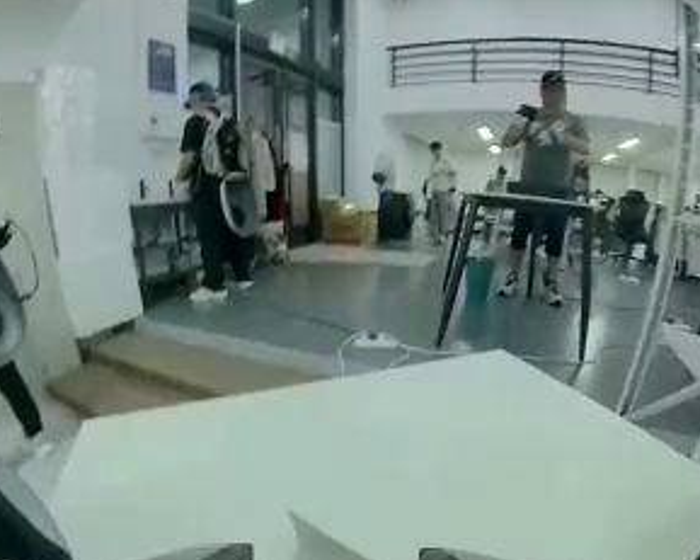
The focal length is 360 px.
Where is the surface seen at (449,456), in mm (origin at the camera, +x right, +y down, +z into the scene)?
(97, 163, 313)

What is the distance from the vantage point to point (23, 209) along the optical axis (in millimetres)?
1778

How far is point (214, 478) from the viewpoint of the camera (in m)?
0.280

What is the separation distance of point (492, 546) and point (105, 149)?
10.276 ft

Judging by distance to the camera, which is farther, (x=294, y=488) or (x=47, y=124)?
(x=47, y=124)

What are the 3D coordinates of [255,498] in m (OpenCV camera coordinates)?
(-0.079, 0.177, 0.260)

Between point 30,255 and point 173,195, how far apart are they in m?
1.542

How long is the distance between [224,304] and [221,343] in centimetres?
73.3

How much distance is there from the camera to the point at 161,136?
304.7 cm

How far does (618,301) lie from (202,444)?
3.539 m

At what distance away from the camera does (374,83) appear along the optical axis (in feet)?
17.879

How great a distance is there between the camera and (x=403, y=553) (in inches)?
8.09

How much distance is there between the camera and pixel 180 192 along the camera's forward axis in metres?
3.268

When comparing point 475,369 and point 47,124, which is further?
point 47,124

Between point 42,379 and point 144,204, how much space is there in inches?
61.07

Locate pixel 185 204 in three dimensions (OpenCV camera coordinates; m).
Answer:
(-1.478, -0.728, 3.247)

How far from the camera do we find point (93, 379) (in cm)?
189.4

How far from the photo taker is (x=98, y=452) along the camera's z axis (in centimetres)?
30.4

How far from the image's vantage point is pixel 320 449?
0.327 metres

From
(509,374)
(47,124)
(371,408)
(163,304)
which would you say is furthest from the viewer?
(163,304)

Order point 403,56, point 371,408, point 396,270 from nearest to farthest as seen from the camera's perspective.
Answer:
point 371,408 → point 396,270 → point 403,56
